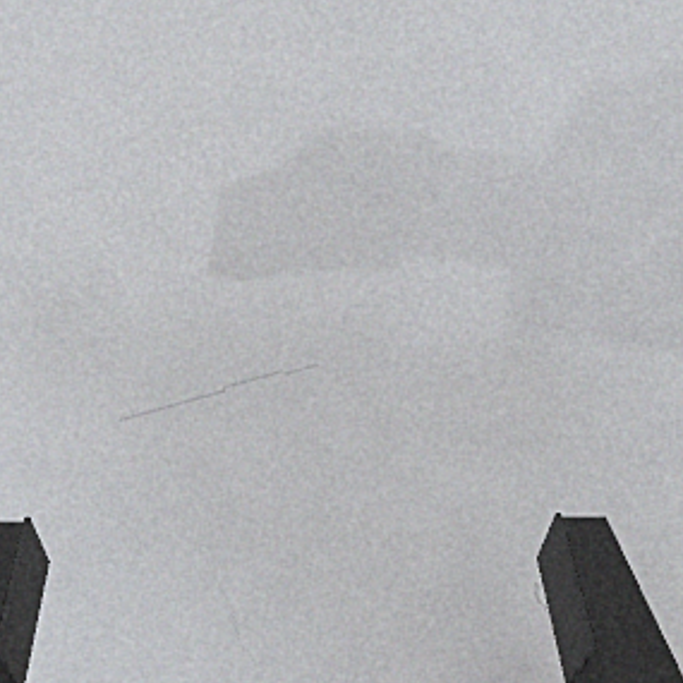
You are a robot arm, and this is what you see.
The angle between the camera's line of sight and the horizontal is 62°.
